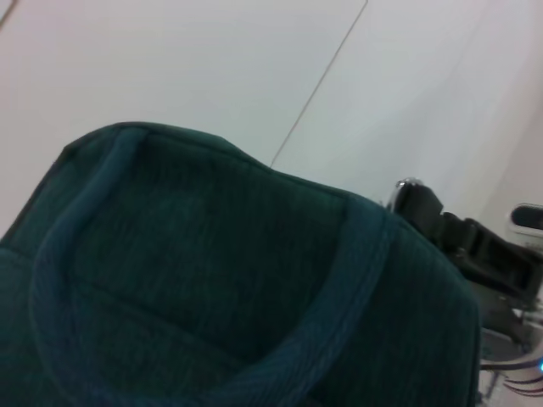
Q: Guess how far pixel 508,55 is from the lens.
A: 1.207 m
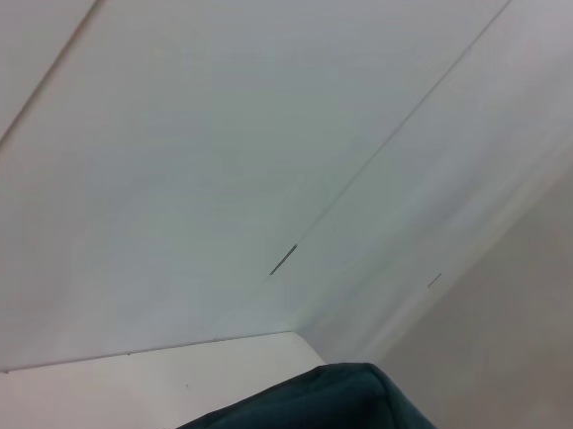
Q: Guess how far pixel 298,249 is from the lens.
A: 0.635 m
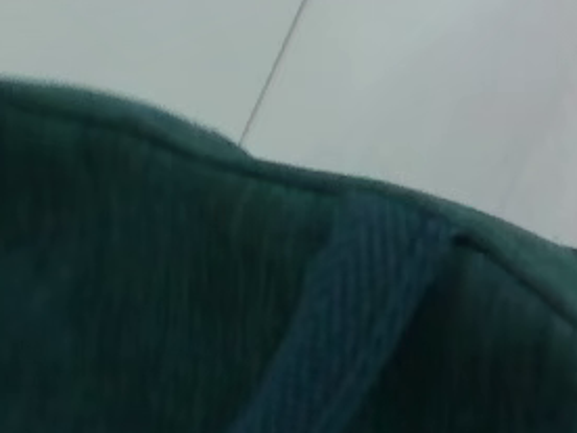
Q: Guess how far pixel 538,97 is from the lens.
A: 0.993 m
